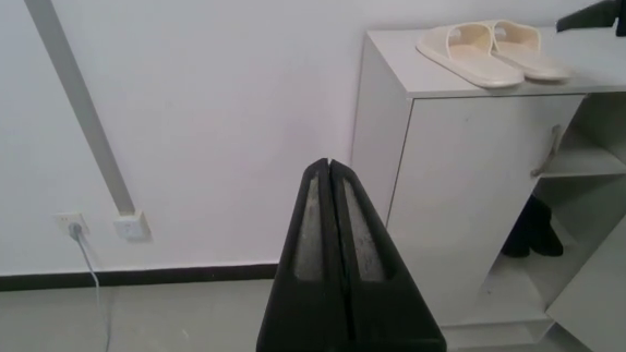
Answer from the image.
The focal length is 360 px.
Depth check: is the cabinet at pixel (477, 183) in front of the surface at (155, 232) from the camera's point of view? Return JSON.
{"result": true}
